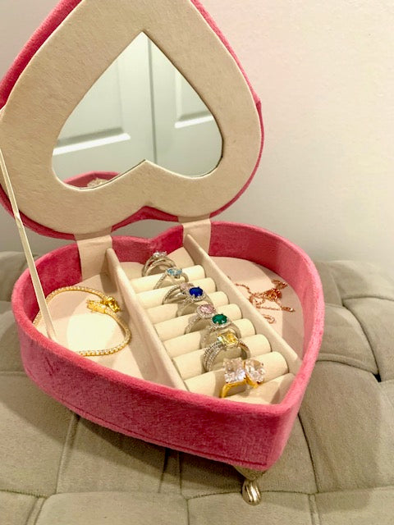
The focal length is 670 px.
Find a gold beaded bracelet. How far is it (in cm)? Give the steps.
Location: (99, 308)
Edges: (57, 288), (128, 342)
Apparent size = √((128 - 57)² + (342 - 288)²) = 89 px
Physical size ≈ 5.5 cm
Depth = focal length × physical size / apparent size = 670 × 5.5 / 89 = 41.4 cm
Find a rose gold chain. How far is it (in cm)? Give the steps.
Location: (268, 297)
Edges: (234, 283), (294, 309)
Apparent size = √((294 - 234)² + (309 - 283)²) = 65 px
Physical size ≈ 4.2 cm
Depth = focal length × physical size / apparent size = 670 × 4.2 / 65 = 43.3 cm
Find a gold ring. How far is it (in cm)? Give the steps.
Location: (242, 374)
Edges: (224, 379), (263, 367)
Apparent size = √((263 - 224)² + (379 - 367)²) = 41 px
Physical size ≈ 2.1 cm
Depth = focal length × physical size / apparent size = 670 × 2.1 / 41 = 34.3 cm
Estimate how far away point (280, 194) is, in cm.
53.7
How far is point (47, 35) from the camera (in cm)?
35.4
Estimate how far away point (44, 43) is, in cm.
35.4
